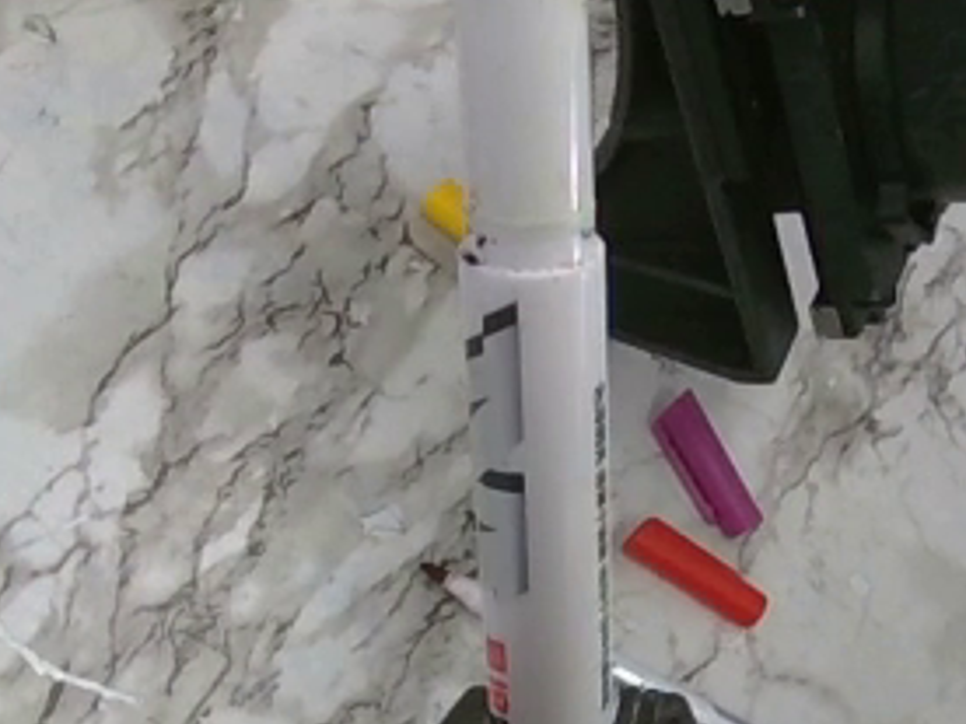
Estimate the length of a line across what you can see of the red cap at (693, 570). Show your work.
True size ≈ 4.1 cm
Edges: (634, 531), (760, 614)
Apparent size = √((760 - 634)² + (614 - 531)²) = 151 px
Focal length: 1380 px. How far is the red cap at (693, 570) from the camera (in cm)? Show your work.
Distance from the camera = focal length × true size / apparent size = 1380 × 4.1 / 151 = 37.5 cm
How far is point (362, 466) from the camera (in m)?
0.333
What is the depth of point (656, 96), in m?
0.265
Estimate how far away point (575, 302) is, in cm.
9.4
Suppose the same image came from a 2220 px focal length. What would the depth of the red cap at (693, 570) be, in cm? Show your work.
Distance from the camera = focal length × true size / apparent size = 2220 × 4.1 / 151 = 60.3 cm
